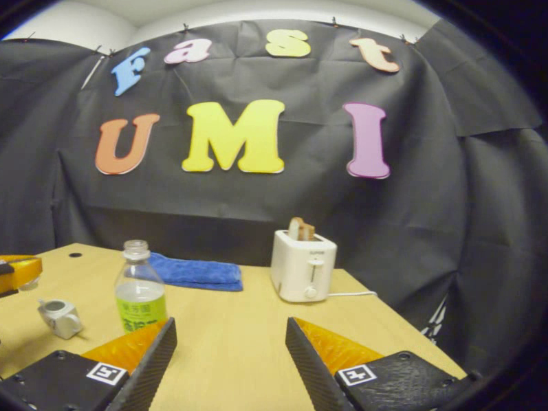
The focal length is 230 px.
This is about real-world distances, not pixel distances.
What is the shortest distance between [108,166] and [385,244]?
46.01 inches

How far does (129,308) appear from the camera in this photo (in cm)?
17.6

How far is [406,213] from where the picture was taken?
25.97 inches

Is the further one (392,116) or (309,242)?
(392,116)

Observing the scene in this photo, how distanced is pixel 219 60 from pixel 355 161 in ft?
2.546

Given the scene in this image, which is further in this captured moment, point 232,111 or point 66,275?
point 232,111

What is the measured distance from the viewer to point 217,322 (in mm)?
367

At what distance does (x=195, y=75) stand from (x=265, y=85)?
32.4 centimetres

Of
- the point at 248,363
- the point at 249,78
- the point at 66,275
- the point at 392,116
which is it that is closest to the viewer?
the point at 248,363

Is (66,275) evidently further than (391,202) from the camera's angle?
No

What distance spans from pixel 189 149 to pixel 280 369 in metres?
0.807

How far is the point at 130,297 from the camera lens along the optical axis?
0.592 feet

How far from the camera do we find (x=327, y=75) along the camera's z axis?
74.3 cm

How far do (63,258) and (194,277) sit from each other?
590mm

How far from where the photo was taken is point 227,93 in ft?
2.529

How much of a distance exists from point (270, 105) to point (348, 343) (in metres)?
0.828

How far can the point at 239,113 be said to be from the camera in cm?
76.4

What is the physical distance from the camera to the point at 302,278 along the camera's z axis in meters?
0.484

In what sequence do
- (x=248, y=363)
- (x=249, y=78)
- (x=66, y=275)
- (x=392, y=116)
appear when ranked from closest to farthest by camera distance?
(x=248, y=363) → (x=66, y=275) → (x=392, y=116) → (x=249, y=78)

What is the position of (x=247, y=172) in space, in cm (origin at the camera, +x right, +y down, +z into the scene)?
(-8.6, -12.9, 74.7)

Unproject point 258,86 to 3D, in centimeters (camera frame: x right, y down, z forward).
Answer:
(-3.9, -54.0, 76.9)

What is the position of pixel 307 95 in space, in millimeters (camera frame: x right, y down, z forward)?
(146, -474, 746)

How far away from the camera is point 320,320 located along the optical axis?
0.404m
